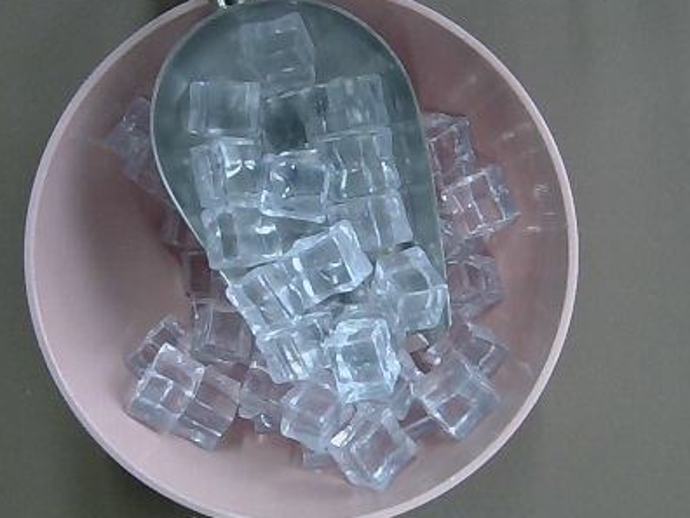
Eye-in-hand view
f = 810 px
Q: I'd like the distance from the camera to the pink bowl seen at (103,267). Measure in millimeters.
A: ~334 millimeters
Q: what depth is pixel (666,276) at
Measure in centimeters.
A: ~38.5 centimeters
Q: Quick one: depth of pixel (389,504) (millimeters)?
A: ~293 millimeters
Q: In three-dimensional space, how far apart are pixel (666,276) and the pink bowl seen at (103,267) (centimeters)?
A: ~25.8 centimeters
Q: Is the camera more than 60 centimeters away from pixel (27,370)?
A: No
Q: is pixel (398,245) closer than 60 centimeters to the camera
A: Yes
